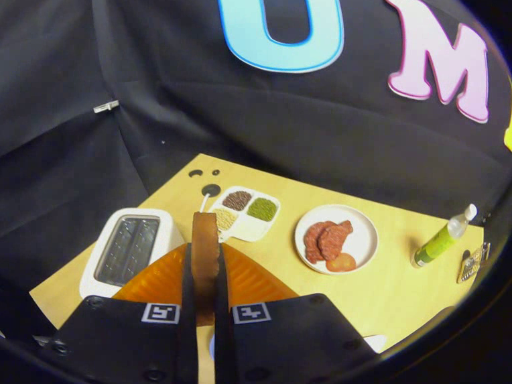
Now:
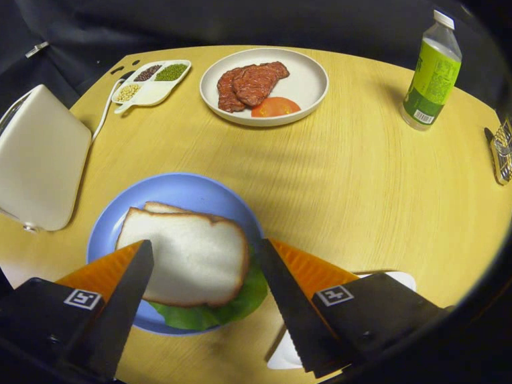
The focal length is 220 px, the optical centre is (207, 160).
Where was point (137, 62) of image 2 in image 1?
[217, 173]
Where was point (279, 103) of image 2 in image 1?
[345, 258]
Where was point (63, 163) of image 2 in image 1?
hidden
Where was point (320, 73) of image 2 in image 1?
[373, 234]
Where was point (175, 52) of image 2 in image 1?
[256, 176]
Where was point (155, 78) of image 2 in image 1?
[248, 210]
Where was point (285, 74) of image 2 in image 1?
[351, 231]
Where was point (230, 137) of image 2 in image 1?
[309, 280]
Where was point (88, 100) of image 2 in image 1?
[169, 199]
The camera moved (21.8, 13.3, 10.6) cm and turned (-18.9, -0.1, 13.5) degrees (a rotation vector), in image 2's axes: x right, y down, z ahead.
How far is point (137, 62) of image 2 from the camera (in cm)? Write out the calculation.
In image 1: (217, 173)
Lens distortion: too large to triangulate
Depth by eye ≈ 55.1 cm
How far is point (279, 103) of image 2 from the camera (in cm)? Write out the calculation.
In image 1: (345, 258)
Lens distortion: too large to triangulate
Depth by eye ≈ 28.7 cm
